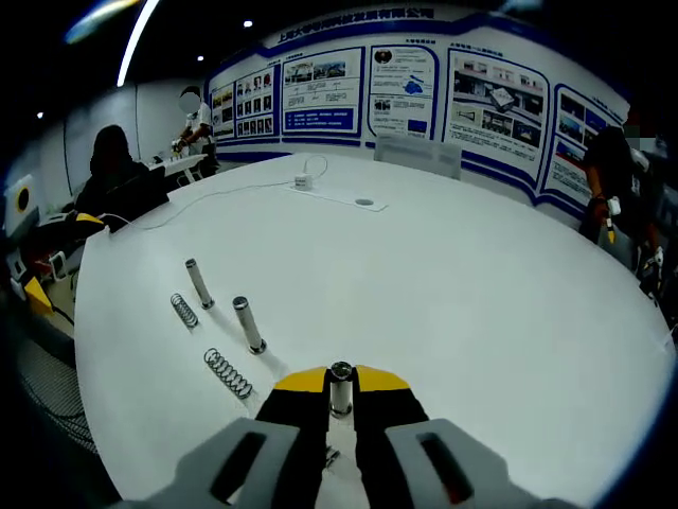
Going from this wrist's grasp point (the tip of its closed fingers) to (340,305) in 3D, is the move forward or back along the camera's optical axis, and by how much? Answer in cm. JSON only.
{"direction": "forward", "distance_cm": 10.2}

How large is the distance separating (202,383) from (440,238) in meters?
0.391

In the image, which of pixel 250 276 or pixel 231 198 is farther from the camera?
pixel 231 198

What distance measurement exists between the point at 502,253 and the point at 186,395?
1.591 feet

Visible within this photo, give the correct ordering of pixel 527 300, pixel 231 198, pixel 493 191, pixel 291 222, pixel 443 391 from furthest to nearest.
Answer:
pixel 493 191 → pixel 231 198 → pixel 291 222 → pixel 527 300 → pixel 443 391

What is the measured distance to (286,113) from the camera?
2353mm

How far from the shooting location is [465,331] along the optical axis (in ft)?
0.652

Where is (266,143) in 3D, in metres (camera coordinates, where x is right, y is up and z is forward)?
(-1.121, 1.739, 2.792)

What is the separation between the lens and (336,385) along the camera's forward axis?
11.4 centimetres

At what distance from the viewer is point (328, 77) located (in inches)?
71.97

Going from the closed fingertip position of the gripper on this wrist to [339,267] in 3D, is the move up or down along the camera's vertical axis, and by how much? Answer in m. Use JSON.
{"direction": "up", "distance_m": 0.056}

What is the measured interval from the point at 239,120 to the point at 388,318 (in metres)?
3.917

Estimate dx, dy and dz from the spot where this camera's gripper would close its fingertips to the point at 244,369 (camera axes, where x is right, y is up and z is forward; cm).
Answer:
(-8.7, -2.7, 3.3)

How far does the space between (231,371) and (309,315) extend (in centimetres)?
9.5

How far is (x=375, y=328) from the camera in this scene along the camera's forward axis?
20.4 cm

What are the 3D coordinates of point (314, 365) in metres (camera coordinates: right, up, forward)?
(-0.024, -0.084, 0.170)

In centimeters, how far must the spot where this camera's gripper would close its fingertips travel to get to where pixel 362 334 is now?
7.4

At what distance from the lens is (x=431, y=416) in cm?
13.0

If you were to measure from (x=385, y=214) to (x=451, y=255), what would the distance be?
0.165 m

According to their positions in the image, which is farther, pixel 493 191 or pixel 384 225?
pixel 493 191

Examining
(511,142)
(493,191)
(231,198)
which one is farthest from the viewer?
(493,191)

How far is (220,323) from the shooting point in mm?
195

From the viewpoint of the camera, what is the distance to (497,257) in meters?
0.323

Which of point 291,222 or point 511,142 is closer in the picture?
point 291,222

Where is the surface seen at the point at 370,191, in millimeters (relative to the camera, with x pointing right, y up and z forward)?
(70, 185, 556)

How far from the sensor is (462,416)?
12.6cm

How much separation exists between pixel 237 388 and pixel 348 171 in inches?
29.72
